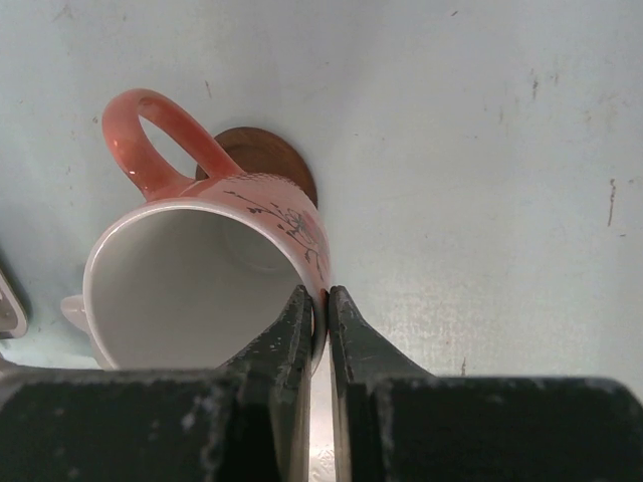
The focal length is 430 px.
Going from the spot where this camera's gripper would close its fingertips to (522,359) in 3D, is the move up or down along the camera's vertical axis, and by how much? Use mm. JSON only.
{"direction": "down", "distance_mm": 58}

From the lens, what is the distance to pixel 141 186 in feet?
0.493

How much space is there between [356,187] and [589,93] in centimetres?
12.9

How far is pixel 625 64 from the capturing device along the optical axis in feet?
0.643

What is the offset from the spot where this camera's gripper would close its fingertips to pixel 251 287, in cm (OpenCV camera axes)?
(-3.4, 0.5, 6.6)

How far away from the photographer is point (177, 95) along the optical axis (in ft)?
0.941

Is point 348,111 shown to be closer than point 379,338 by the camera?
No

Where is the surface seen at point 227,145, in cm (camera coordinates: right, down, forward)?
(-6.1, -6.2, 28.0)

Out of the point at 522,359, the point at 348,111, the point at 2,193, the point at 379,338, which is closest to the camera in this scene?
the point at 379,338

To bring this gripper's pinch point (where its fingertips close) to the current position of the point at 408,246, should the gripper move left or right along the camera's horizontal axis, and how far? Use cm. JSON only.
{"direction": "right", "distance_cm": 5.5}

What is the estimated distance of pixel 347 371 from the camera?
0.252ft

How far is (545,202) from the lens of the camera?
23.2 cm

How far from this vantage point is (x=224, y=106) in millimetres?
277

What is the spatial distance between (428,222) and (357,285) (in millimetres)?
68

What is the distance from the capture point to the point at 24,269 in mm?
430

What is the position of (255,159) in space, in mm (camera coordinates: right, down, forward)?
(-42, -52, 275)

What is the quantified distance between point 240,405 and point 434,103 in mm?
227

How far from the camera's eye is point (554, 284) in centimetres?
24.7

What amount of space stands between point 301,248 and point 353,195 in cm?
13.8

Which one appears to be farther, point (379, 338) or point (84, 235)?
point (84, 235)

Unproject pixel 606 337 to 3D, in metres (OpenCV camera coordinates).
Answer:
(0.166, 0.056, 0.249)

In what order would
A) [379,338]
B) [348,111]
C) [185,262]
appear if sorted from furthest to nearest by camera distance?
[348,111], [185,262], [379,338]

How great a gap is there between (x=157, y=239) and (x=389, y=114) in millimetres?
144

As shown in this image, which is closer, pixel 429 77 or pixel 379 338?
pixel 379 338

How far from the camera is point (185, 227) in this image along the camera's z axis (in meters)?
0.185

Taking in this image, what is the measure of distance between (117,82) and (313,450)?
0.304 meters

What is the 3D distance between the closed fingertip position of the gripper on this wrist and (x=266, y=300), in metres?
0.066
